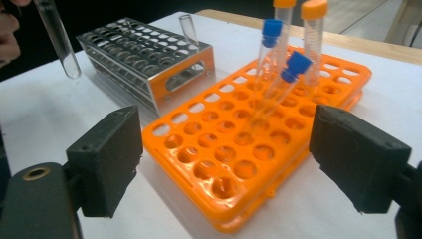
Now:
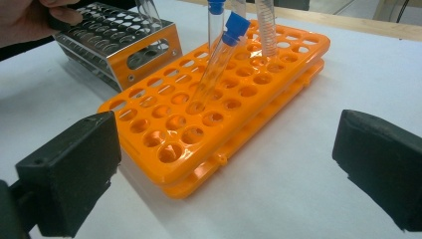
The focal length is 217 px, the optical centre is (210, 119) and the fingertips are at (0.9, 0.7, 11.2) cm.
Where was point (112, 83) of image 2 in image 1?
[145, 100]
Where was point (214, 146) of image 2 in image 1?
[267, 182]
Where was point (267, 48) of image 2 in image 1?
[309, 78]
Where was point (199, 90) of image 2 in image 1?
[249, 122]
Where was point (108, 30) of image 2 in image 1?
[145, 49]
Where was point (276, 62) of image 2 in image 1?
[318, 92]
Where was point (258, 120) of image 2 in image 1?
[304, 153]
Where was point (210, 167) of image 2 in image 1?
[258, 201]
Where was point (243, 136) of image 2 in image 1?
[290, 170]
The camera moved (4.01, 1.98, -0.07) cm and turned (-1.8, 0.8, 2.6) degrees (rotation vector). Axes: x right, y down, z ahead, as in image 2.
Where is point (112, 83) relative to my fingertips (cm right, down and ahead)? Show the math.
In image 1: (145, 100)
Lens distortion: small
With the camera's turn undone = (145, 100) rotated by (1.8, -0.8, -2.6) degrees = (141, 96)
Parallax in x = 141 - 112 = 29 px
Pixels from centre = 141 - 210 = -69 px
Depth = (focal length · move right - pixels from centre · move ahead) / parallax = (217 · 4.01 - (-69) · (-0.07)) / 29 = (870.17 - 4.83) / 29 = 865.34 / 29 = 29.8 cm
Right of the camera = (x - centre x) · depth / focal length = (112 - 210) · 29.8 / 217 = -13.5 cm
Down from the camera = (y - centre y) · depth / focal length = (83 - 119) · 29.8 / 217 = -4.9 cm
Offset = (right, down, depth) - fingertips = (-13.5, -4.9, 29.8) - (0.9, 0.7, 11.2) = (-14.4, -5.6, 18.6) cm
Between the fingers? no
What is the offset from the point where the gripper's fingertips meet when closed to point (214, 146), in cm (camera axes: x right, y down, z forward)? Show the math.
In image 1: (267, 182)
Lens distortion: small
With the camera's turn undone = (267, 182) rotated by (1.8, -0.8, -2.6) degrees = (266, 172)
Parallax in x = 266 - 214 = 52 px
Pixels from centre = 266 - 210 = 56 px
Depth = (focal length · move right - pixels from centre · move ahead) / parallax = (217 · 4.01 - 56 · (-0.07)) / 52 = (870.17 - (-3.92)) / 52 = 874.09 / 52 = 16.8 cm
Right of the camera = (x - centre x) · depth / focal length = (214 - 210) · 16.8 / 217 = 0.3 cm
Down from the camera = (y - centre y) · depth / focal length = (146 - 119) · 16.8 / 217 = 2.1 cm
Offset = (right, down, depth) - fingertips = (0.3, 2.1, 16.8) - (0.9, 0.7, 11.2) = (-0.6, 1.4, 5.6) cm
Between the fingers? no
